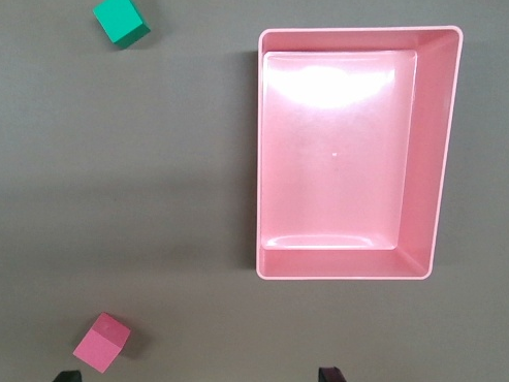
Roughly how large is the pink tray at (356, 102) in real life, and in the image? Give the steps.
True size ≈ 32.5 cm
Edge pixels: (358, 278), (360, 29)
Apparent size = √((360 − 358)² + (278 − 29)²) = 249 px
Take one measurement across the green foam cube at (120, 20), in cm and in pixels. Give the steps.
True size ≈ 5.0 cm
Edge pixels: (105, 30), (137, 9)
Apparent size = √((137 − 105)² + (30 − 9)²) = 38 px
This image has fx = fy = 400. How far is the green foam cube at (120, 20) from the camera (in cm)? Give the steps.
Depth = focal length × true size / apparent size = 400 × 5.0 / 38 = 52.6 cm
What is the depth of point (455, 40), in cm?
47.6
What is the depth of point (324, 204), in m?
0.629
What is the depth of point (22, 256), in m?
0.672
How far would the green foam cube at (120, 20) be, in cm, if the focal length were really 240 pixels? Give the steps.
Depth = focal length × true size / apparent size = 240 × 5.0 / 38 = 31.6 cm
